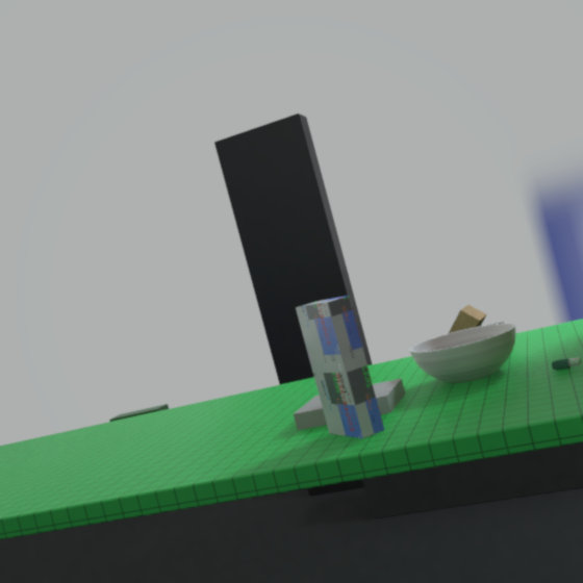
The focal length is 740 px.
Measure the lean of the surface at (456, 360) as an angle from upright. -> 22 deg
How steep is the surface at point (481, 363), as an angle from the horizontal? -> 54 deg
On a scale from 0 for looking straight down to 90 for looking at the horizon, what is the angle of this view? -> 89 deg
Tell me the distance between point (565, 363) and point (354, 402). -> 31 centimetres
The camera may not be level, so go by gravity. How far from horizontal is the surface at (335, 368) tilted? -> 90 deg
